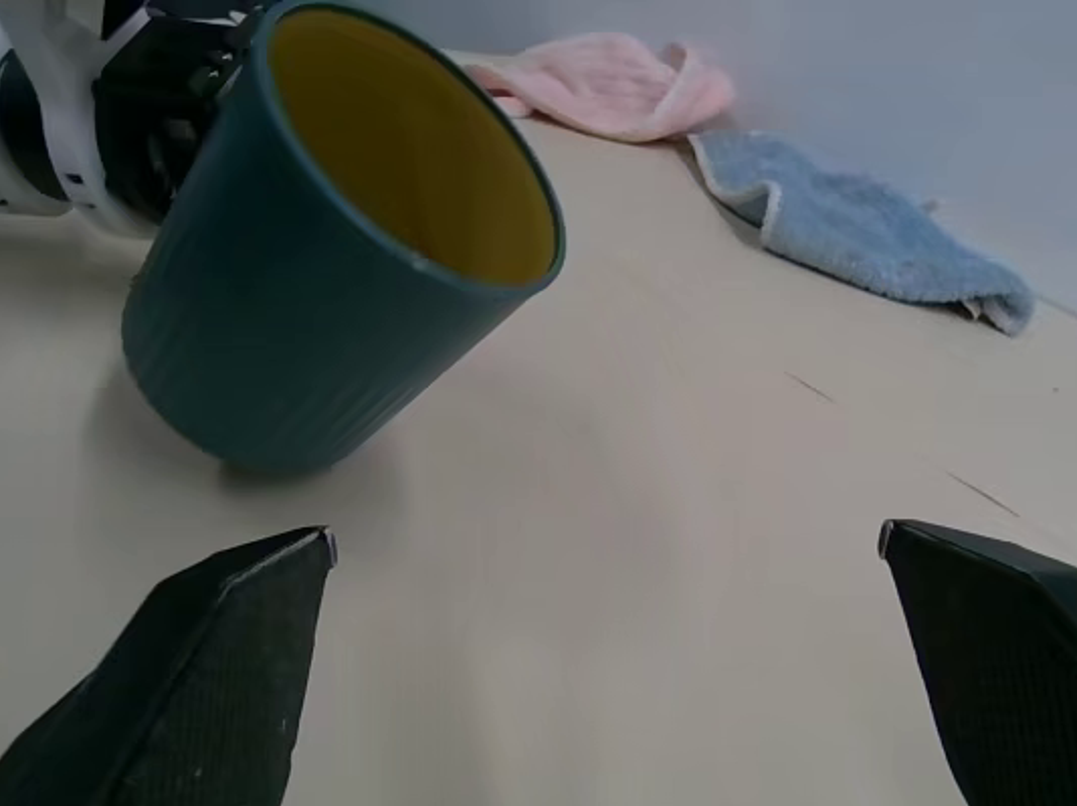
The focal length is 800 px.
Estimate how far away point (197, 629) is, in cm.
6.8
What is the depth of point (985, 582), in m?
0.08
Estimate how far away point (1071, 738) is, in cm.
6.6
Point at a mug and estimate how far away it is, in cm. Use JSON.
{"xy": [362, 221], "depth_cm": 14.8}
